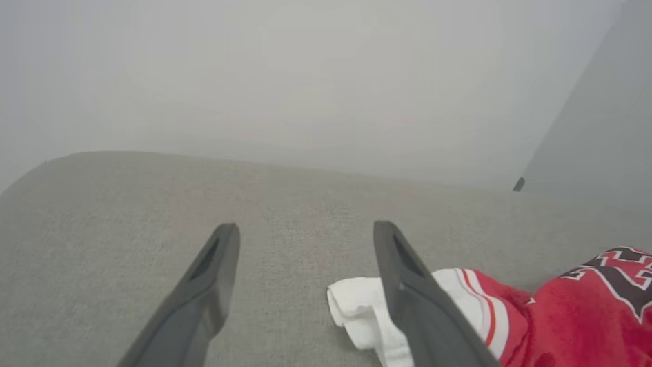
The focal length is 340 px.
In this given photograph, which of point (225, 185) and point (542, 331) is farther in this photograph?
point (225, 185)

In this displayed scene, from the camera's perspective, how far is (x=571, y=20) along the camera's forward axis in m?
0.605

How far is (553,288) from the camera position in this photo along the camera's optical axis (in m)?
0.253

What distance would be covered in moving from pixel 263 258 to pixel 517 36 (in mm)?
604

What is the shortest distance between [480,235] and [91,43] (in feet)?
2.210

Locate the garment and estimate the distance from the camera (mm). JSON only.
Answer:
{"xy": [616, 330], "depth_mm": 224}

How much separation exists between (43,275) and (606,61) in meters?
0.940

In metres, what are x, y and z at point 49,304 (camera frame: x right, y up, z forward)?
(-0.209, -0.092, 0.243)

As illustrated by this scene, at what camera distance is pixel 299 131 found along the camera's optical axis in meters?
0.694

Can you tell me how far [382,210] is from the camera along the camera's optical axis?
39.6 centimetres

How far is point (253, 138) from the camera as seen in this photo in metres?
0.695

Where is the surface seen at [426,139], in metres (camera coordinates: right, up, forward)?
(0.210, 0.094, 0.729)

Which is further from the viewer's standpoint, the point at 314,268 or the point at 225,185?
the point at 225,185

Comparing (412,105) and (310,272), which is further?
(412,105)

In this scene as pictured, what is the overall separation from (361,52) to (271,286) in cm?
46.8

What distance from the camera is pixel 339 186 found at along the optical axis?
0.429 metres

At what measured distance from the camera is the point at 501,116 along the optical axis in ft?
2.342

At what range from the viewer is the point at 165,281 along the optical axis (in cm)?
27.5
